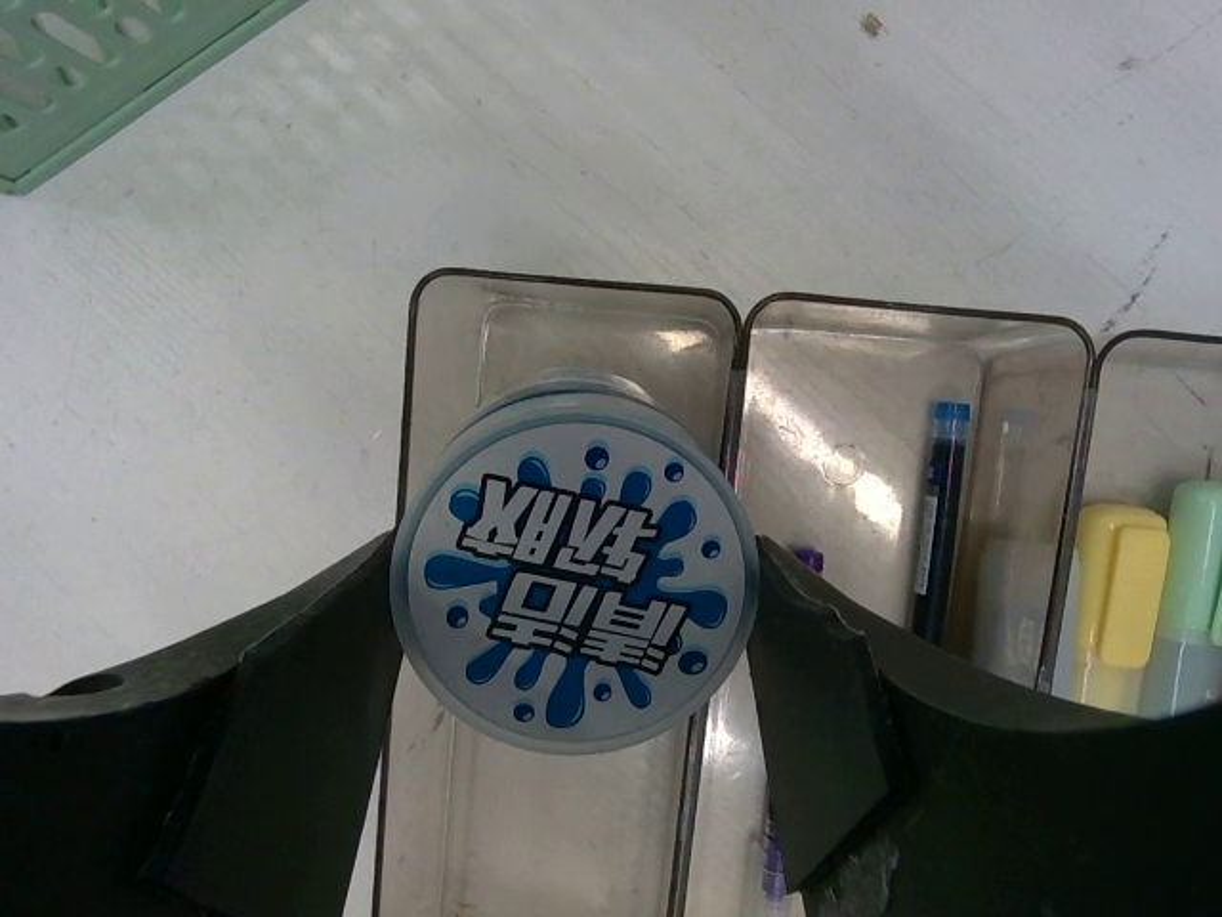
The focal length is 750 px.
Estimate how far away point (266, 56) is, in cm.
23.3
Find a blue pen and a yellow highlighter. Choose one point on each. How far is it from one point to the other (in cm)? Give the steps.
Blue pen: at (951, 415), depth: about 22.0 cm
Yellow highlighter: at (1121, 539), depth: about 20.9 cm
Offset in the image plane: about 5.6 cm
Depth offset = 22.0 - 20.9 = 1.1 cm
Distance = sqrt(offset in the image plane^2 + depth offset^2) = sqrt(5.6^2 + 1.1^2) = 5.7 cm
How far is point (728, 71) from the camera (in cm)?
22.1
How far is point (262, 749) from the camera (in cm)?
8.3
